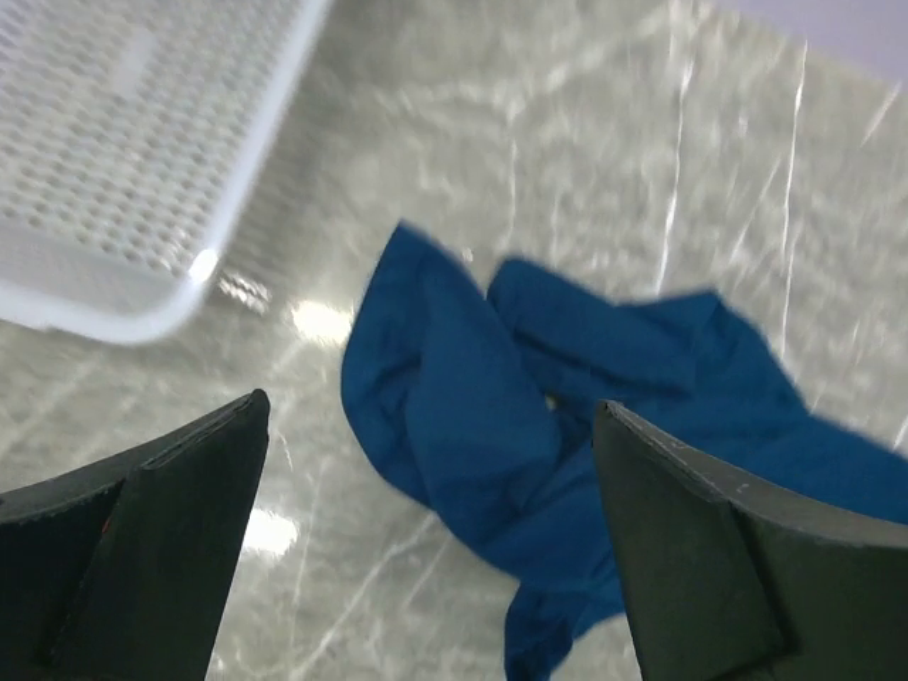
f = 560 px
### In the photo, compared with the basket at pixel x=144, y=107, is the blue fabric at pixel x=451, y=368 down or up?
down

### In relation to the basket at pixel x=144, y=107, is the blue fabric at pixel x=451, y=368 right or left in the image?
right

